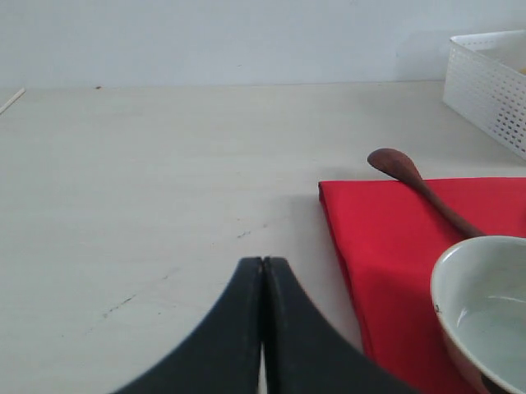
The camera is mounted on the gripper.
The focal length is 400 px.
Tell me whether the jaws would still fall short of the bowl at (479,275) once pushed 30 cm along their axis. Write 1 for yes and 0 for no.
=> 0
I'm aiming for the spoon: left or right from here?
=> Right.
What's the approach distance from the fingertips to the spoon?
=> 32.4 cm.
Camera view: the bowl left or right of the gripper?
=> Right.
